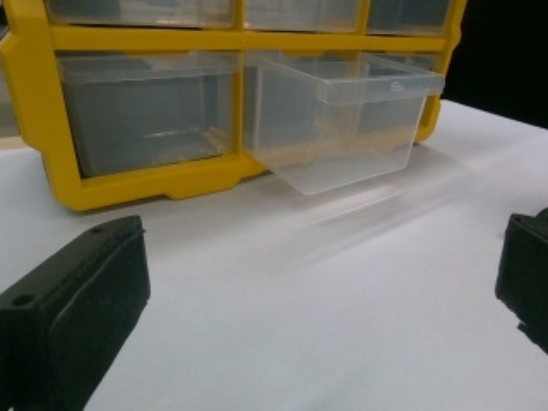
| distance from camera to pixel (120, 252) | 8 centimetres |
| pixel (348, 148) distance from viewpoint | 26 centimetres |
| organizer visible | 1 |
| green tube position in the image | not in frame |
